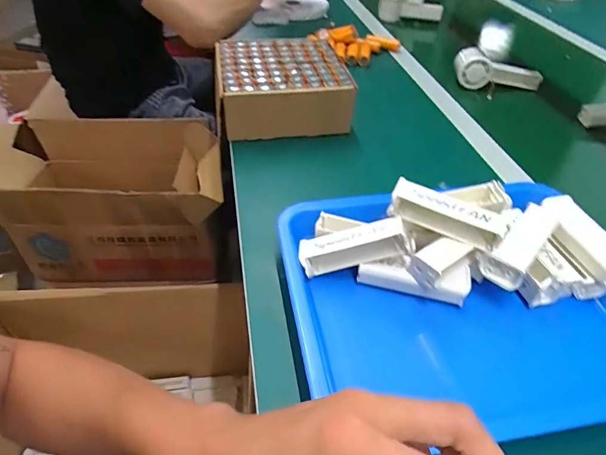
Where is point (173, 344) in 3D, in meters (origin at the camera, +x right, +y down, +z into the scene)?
(-0.254, 0.230, 0.812)

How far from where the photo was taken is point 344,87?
1.920ft

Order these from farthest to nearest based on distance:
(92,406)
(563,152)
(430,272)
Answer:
(563,152)
(430,272)
(92,406)

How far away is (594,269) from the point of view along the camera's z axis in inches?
15.76

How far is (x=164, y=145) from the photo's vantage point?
930 millimetres

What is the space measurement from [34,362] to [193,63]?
51.18 inches

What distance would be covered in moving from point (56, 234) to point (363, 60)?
0.696m

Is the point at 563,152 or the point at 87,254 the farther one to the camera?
the point at 87,254

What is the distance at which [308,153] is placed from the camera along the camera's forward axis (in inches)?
24.53

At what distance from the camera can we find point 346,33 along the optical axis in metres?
0.879

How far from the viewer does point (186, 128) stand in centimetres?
85.3

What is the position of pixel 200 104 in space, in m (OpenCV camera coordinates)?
(-0.281, -0.336, 1.126)

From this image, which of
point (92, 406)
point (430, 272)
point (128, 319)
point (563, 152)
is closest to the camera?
point (92, 406)

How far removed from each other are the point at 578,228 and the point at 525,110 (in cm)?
33.2

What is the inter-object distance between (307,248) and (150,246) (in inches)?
20.72

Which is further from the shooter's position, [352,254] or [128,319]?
[128,319]

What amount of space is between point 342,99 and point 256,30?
524mm

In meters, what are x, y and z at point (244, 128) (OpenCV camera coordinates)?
(-0.087, -0.147, 0.610)

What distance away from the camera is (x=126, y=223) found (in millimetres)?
807

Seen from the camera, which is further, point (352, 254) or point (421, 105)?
point (421, 105)

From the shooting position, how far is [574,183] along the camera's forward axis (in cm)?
77.8

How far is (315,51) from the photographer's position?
675 millimetres

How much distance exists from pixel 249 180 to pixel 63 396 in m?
0.398
